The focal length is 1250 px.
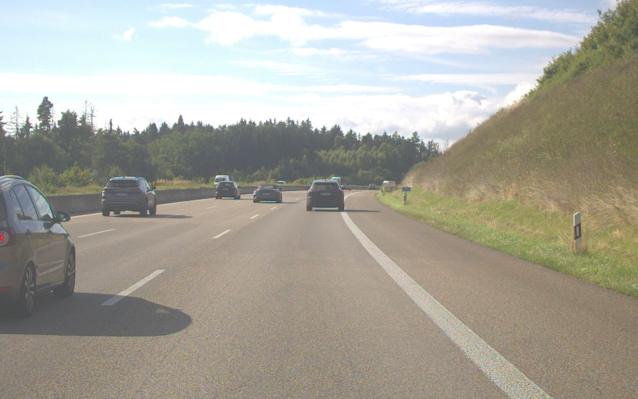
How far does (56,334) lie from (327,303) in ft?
14.0

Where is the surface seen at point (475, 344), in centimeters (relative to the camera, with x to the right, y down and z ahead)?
(149, 138, 1198)

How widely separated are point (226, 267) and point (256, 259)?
2531 millimetres

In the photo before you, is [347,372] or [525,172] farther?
[525,172]

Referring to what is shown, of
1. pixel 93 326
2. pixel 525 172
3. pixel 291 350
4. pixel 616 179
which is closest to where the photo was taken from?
pixel 291 350

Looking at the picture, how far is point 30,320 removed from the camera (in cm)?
1366

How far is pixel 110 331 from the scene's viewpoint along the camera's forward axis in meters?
12.8

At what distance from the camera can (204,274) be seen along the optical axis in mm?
20202

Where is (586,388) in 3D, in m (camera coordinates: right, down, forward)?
(2.01, 1.41, 9.46)

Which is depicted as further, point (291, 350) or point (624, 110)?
point (624, 110)

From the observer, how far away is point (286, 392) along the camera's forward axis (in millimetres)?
9139

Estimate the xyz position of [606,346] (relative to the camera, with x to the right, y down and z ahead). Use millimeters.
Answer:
(2698, 1374, 11809)

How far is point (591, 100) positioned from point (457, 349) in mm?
60604

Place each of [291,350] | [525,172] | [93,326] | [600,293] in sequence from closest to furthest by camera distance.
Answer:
[291,350] < [93,326] < [600,293] < [525,172]

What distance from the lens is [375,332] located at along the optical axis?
12961 millimetres

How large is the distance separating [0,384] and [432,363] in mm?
3587

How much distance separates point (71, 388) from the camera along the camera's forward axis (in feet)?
30.4

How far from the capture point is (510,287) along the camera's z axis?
59.8ft

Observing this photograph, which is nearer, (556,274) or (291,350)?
(291,350)

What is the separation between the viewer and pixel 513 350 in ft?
38.0

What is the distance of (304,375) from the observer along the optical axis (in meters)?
10.0

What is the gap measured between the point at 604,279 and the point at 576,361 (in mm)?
8815

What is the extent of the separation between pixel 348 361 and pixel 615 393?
241cm
